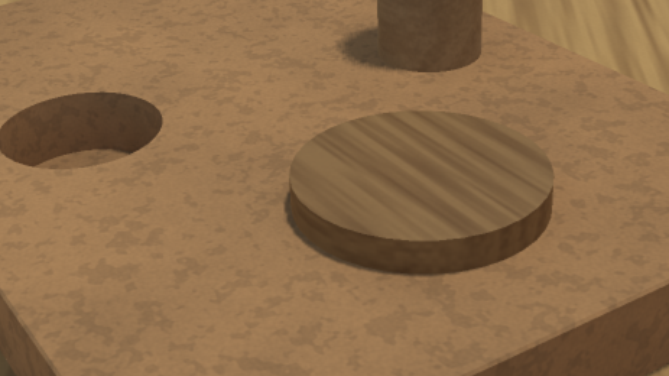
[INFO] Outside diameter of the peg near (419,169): 0.047 metres
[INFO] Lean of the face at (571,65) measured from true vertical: 90°
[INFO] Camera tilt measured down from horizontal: 30°
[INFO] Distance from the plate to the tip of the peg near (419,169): 0.007 metres
